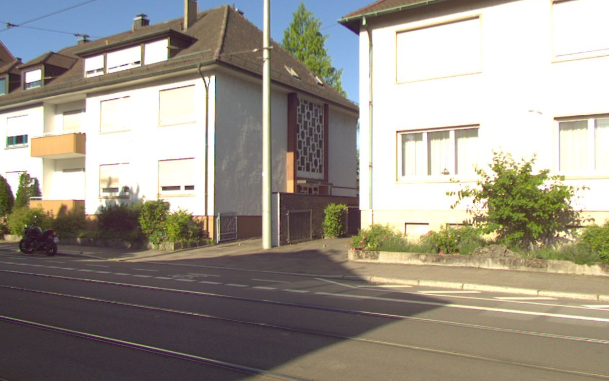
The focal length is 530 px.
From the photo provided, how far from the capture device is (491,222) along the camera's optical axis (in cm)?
1509

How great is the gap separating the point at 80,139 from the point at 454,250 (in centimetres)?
1844

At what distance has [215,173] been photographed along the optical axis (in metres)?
20.9

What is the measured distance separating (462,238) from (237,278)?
6.58m

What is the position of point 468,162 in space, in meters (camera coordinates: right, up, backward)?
(4.93, 0.82, -15.99)

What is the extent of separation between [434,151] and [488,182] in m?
2.10

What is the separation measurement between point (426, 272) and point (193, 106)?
12.5 meters

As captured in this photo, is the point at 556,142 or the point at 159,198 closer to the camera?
the point at 556,142

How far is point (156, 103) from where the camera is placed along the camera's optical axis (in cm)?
2269

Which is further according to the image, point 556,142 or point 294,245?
point 294,245

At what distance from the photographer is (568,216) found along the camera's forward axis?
46.1 feet

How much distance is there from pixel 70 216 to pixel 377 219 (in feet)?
50.5

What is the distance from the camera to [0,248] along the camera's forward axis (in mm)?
23348

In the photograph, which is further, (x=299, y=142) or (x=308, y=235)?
(x=299, y=142)

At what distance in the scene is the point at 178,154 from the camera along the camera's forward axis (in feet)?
71.7

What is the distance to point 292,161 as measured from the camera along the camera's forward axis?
25.0 m

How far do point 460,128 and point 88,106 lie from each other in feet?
58.9

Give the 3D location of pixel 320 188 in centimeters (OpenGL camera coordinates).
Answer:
(82, 8, -2747)

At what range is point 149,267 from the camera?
1592 centimetres

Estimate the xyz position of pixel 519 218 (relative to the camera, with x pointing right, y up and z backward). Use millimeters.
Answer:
(5309, -662, -13167)

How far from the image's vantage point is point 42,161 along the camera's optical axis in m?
26.9

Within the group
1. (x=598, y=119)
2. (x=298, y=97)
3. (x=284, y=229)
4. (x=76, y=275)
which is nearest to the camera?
(x=76, y=275)

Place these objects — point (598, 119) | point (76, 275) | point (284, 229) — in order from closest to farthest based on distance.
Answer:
point (76, 275), point (598, 119), point (284, 229)
